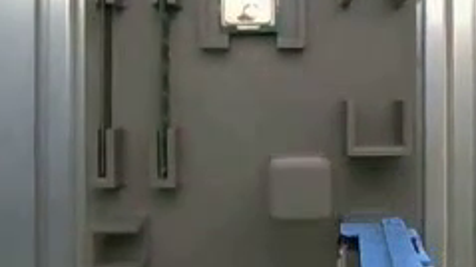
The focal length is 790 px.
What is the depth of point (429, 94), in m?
0.511
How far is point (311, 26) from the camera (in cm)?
49.5
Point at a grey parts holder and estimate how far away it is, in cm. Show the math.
Pixel: (251, 60)
Endpoints: (86, 104), (415, 104)
Size in pixels = 415 − 86 = 329 px
Physical size ≈ 20.3 cm
Distance = focal length × physical size ÷ size in pixels = 790 × 20.3 ÷ 329 = 48.7 cm
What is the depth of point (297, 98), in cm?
49.5
